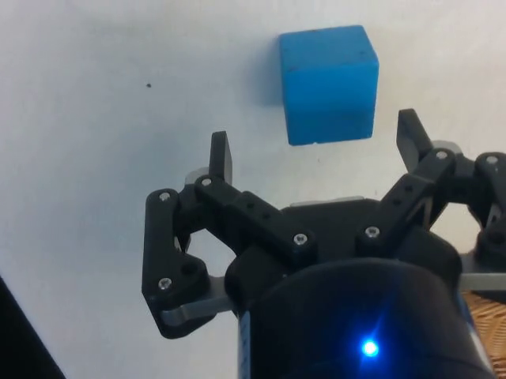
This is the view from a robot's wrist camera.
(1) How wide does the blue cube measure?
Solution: 5.1 cm
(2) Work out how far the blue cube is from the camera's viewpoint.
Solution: 25.7 cm
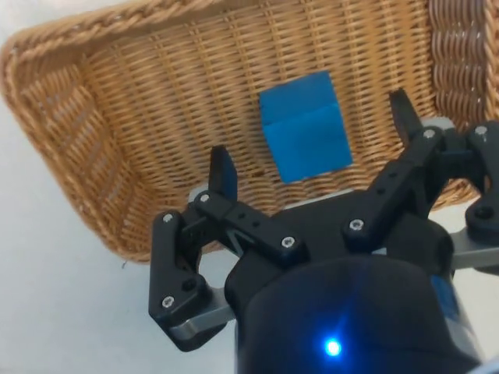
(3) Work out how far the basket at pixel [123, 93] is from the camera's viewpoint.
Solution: 33.9 cm
